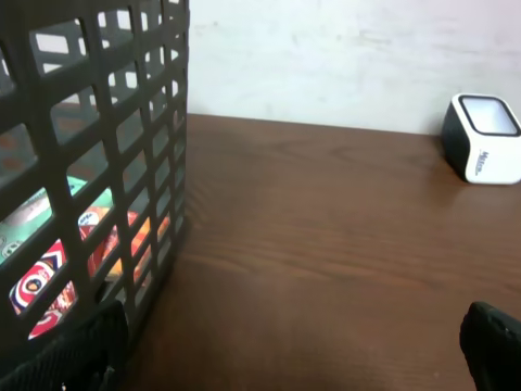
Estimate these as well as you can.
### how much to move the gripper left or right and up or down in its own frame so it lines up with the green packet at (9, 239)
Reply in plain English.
Move the gripper 20.8 centimeters to the left and 7.0 centimeters down.

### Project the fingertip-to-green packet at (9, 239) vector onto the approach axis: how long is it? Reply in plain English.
14.5 centimeters ahead.

